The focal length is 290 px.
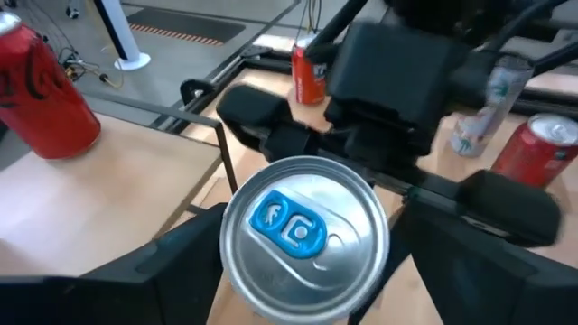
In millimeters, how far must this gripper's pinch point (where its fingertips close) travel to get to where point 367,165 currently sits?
61

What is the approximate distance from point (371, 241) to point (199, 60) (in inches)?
105.48

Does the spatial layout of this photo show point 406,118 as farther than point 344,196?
Yes

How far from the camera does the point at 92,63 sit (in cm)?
252.2

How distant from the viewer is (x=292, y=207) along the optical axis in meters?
0.089

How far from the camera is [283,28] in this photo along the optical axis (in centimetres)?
285.2

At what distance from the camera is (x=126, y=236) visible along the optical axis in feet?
0.768

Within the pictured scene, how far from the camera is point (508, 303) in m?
0.061

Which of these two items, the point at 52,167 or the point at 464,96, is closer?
the point at 464,96

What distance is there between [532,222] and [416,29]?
111mm

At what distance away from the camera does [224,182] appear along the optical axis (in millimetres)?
460

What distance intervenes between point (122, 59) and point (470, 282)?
9.594 ft

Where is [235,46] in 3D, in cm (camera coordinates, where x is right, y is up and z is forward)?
(-50.9, 107.3, 263.4)

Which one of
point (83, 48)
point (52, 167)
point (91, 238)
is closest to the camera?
point (91, 238)

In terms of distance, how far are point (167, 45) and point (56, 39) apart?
114.1cm

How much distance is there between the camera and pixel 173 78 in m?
2.294

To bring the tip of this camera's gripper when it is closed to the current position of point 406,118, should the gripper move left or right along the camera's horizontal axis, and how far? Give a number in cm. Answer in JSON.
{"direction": "right", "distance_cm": 3.4}

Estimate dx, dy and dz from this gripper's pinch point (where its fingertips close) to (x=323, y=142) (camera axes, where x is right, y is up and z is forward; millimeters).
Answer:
(9, 33, 64)

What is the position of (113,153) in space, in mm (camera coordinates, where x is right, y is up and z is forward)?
(-184, 13, 300)

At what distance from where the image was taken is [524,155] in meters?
0.349

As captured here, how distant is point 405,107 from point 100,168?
291 mm

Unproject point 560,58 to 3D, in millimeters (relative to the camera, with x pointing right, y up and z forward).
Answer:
(430, 171, 463)

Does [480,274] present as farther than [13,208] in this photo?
No

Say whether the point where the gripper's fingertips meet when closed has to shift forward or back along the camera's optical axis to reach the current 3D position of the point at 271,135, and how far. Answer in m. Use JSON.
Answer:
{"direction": "forward", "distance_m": 0.061}

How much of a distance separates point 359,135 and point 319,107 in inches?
17.19

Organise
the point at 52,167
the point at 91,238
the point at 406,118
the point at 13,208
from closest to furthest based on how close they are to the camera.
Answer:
the point at 406,118, the point at 91,238, the point at 13,208, the point at 52,167

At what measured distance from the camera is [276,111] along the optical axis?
16.9 cm
